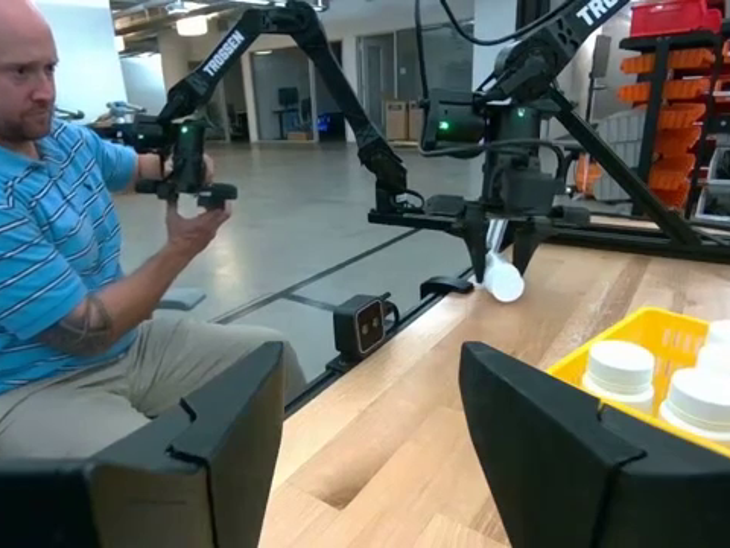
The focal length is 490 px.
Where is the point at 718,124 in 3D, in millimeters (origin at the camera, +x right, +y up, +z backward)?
(1389, 592, -2059)

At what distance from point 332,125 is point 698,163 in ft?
13.888

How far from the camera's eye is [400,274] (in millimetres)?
3017

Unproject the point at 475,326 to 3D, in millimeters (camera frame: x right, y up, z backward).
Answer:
(115, -55, -531)

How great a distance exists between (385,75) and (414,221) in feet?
15.783

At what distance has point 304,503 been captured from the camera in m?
0.311

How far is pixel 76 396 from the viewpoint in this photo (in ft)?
2.271

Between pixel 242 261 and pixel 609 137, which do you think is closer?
pixel 609 137

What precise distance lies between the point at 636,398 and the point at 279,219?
4237mm

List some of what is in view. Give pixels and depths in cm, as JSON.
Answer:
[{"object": "person", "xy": [34, 259], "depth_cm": 56.9}, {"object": "bottle", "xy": [502, 277], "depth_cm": 57.5}]

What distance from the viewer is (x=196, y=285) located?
119.11 inches

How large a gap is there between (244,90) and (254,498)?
616.0 cm

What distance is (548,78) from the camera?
55.0cm

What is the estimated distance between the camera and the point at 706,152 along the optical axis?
2.167 m

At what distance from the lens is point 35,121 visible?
1.925ft

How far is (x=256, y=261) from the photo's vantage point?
11.210ft

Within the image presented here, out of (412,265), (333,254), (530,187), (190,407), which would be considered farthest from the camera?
(333,254)

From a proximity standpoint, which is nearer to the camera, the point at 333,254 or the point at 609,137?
the point at 609,137
